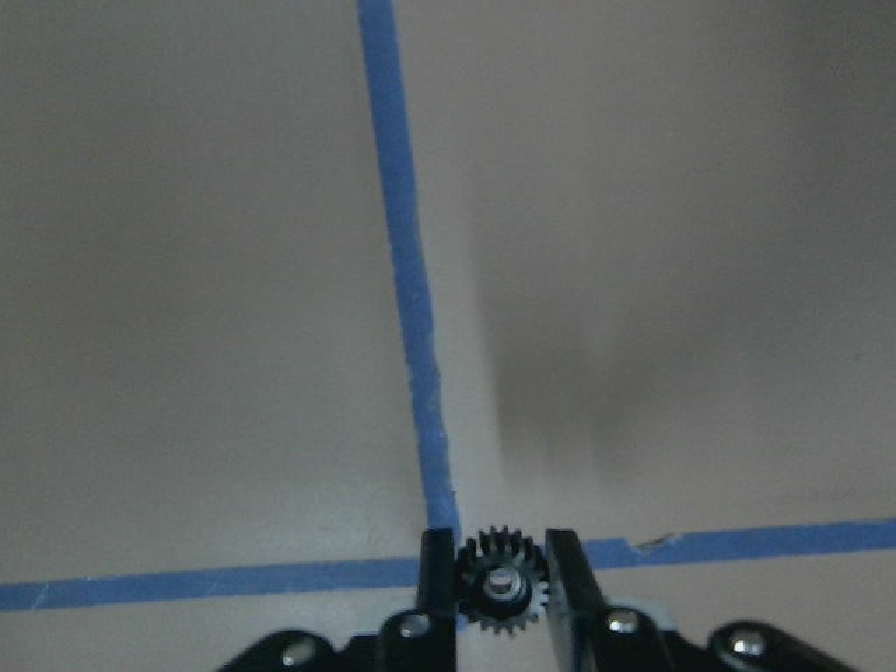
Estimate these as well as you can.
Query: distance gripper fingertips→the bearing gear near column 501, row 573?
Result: 0.4 centimeters.
